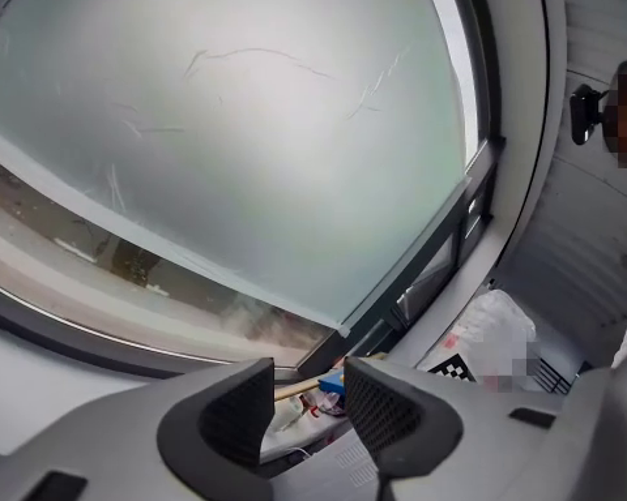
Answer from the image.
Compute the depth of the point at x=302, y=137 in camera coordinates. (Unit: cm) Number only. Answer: 45.7
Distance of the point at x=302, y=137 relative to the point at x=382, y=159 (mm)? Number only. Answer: 315
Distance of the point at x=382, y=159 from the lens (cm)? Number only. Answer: 63.2
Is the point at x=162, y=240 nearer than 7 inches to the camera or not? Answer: no
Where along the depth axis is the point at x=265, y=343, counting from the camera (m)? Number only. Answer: 0.911
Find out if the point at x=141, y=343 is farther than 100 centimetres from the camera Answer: no
